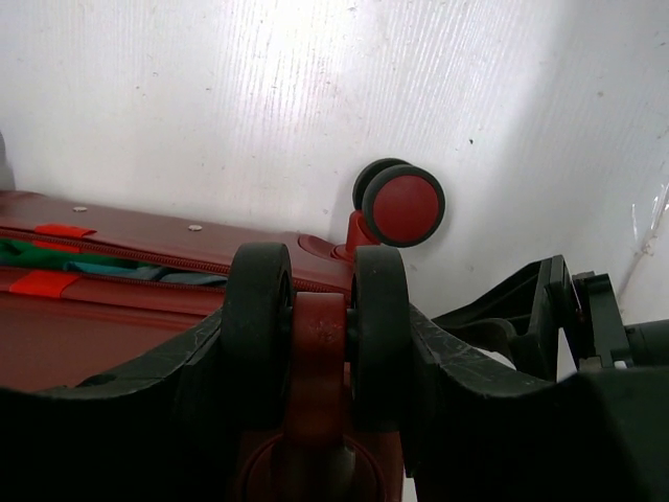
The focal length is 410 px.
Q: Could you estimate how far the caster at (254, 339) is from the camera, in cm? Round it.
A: Looks like 10 centimetres.
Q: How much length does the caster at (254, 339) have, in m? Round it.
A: That's around 0.05 metres.
